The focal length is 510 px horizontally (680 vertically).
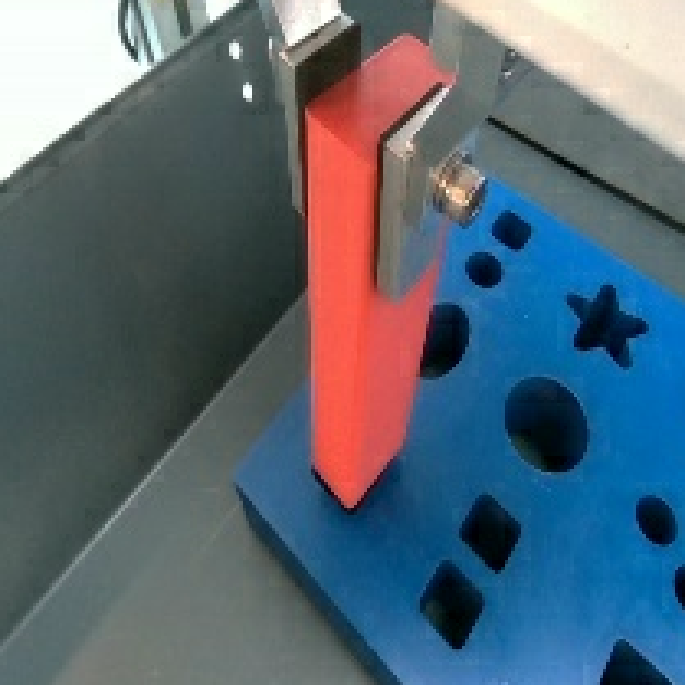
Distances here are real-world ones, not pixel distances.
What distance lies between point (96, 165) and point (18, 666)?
20.2cm

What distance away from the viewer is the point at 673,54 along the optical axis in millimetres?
62

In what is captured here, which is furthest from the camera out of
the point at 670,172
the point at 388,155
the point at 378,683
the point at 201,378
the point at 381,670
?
the point at 670,172

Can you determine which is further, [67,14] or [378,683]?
[67,14]

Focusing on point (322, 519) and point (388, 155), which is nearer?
point (388, 155)

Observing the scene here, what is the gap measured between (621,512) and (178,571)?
23.2 centimetres

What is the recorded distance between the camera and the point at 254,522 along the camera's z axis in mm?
279

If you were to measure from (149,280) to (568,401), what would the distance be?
0.24m

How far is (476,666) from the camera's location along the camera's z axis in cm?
21.9

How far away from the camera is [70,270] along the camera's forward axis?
24.8 centimetres

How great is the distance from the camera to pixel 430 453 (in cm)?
26.2

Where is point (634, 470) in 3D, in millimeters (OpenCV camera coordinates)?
(145, 48, 255)

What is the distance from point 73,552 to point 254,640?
11.3 centimetres

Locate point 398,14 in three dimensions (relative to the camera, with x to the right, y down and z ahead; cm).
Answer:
(4.1, -18.0, 36.8)

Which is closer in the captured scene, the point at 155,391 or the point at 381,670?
the point at 381,670

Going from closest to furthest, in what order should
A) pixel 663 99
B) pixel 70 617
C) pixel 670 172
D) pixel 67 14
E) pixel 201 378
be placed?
pixel 663 99
pixel 70 617
pixel 201 378
pixel 670 172
pixel 67 14

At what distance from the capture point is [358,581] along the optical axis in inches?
9.29

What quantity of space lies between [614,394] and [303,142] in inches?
8.60

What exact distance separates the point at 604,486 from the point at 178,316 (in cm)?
24.1

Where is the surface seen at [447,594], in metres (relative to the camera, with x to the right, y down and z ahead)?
(0.053, 0.096, 0.262)

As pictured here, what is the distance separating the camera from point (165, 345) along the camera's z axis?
0.30m

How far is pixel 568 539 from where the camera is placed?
0.790 ft

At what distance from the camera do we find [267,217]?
0.33 meters
